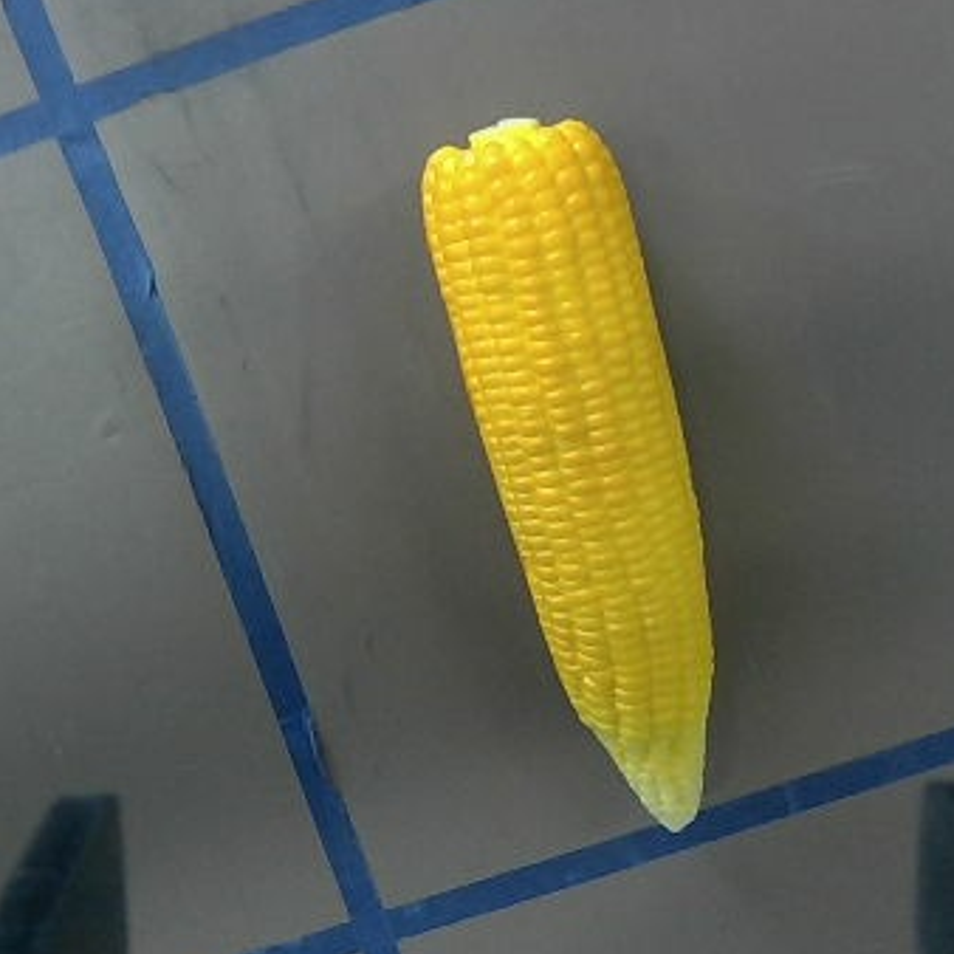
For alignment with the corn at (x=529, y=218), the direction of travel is right.
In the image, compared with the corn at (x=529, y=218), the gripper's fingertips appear lower.
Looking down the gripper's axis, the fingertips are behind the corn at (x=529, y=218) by 13.9 cm.
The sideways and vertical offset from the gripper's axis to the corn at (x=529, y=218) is 1.4 cm to the right and 7.3 cm up.
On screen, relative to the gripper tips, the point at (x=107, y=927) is lower.
